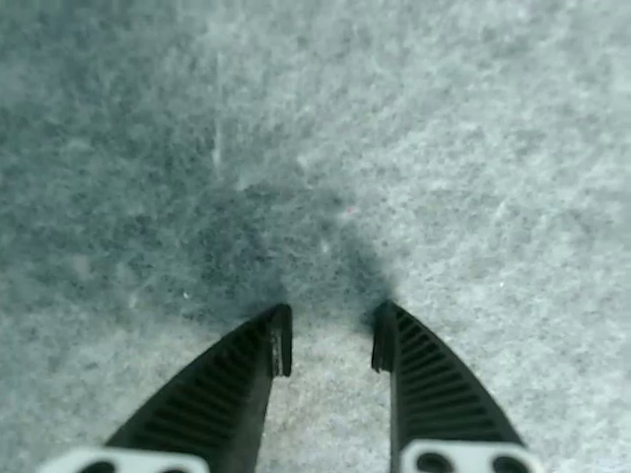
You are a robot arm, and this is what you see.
The depth of the spot at pixel x=155, y=118 is 109 mm.
The z-distance from the camera to the spot at pixel x=256, y=21 is 103 mm.
In camera coordinates, the spot at pixel x=35, y=141 has a depth of 110 mm.
The distance from the camera to the spot at pixel x=118, y=361 is 123 mm.
